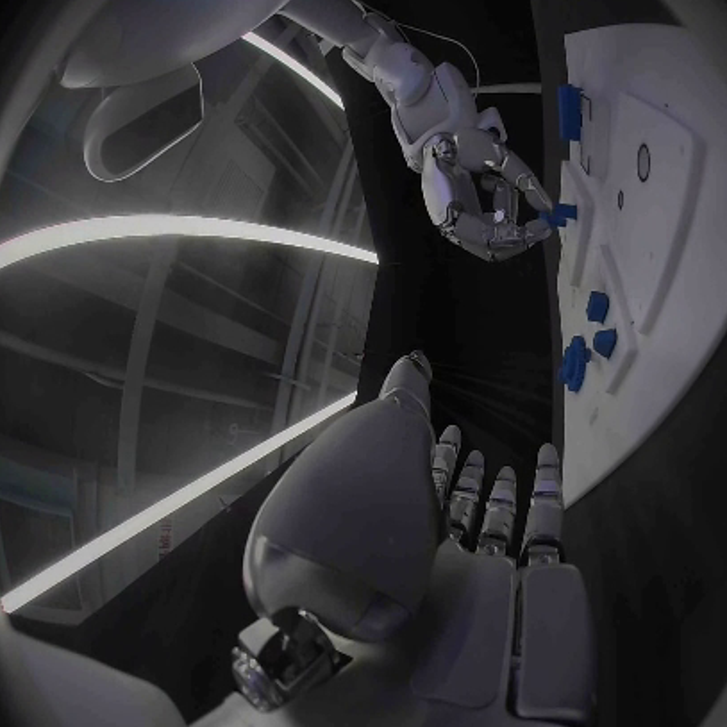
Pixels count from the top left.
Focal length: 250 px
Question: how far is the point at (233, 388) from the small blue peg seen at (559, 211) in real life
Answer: 8.1 feet

